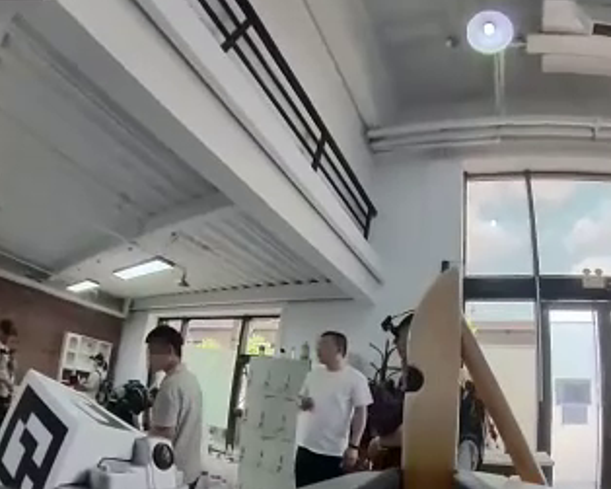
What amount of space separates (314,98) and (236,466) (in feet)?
15.411

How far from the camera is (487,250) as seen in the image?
3437 millimetres

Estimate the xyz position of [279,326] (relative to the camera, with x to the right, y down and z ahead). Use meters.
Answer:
(-0.406, 1.127, 4.241)

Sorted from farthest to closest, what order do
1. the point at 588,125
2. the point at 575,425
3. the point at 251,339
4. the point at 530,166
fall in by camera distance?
the point at 251,339 > the point at 530,166 > the point at 588,125 > the point at 575,425

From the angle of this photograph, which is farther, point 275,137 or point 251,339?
point 251,339

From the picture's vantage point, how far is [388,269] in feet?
12.210

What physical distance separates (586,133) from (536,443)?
423.9 centimetres

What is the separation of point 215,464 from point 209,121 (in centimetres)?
425.0

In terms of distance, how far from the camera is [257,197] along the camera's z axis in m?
2.148

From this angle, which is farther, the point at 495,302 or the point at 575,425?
the point at 495,302

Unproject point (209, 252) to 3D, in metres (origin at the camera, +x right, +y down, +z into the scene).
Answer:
(-1.175, 0.069, 3.857)

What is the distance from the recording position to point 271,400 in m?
3.246

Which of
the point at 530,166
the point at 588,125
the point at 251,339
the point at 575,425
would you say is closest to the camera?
the point at 575,425

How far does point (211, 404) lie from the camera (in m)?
4.636

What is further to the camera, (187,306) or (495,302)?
(187,306)

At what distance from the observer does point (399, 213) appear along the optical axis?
4.088 meters

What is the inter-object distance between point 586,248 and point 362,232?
10.061ft

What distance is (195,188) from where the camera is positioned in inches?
106.42

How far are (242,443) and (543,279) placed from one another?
4317 millimetres

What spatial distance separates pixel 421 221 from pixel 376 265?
38.51 inches

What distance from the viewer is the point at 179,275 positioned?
374.1 centimetres

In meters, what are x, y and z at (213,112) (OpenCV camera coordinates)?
(-0.557, -0.763, 1.822)

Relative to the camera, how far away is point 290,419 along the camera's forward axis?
2973mm
